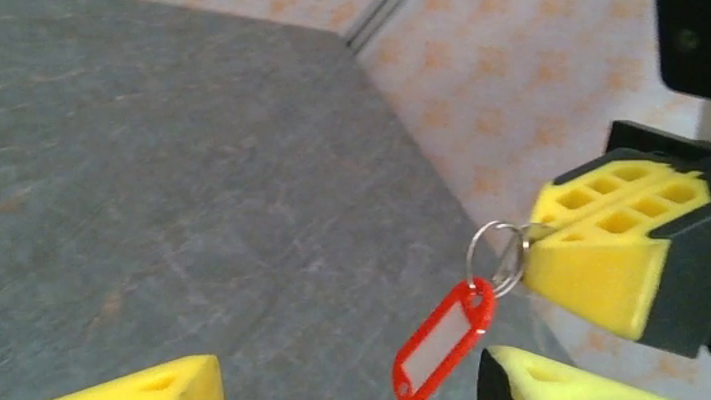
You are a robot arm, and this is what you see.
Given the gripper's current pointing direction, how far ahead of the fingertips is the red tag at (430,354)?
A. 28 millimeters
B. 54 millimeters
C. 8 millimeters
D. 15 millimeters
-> B.
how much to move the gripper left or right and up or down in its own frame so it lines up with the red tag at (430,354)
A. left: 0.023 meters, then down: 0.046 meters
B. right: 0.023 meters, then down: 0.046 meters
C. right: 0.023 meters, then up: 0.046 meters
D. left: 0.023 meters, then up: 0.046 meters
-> B.
